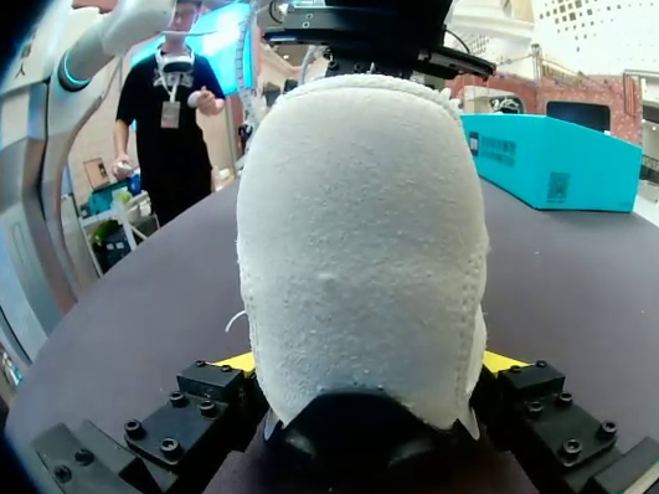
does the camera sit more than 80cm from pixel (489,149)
No.

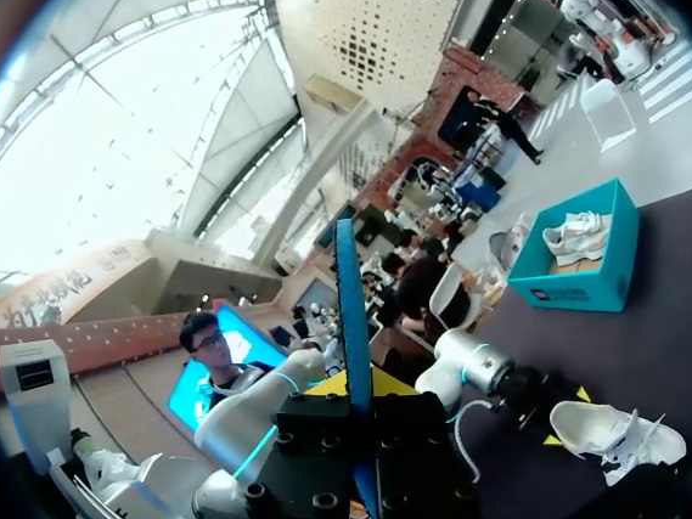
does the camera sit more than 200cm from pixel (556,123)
Yes.

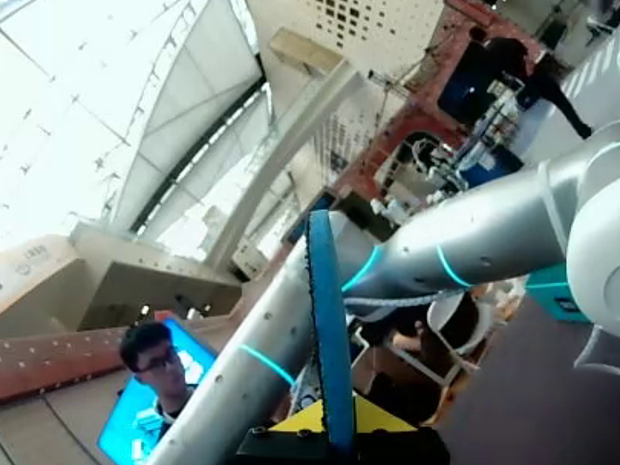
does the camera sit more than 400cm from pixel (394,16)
Yes.

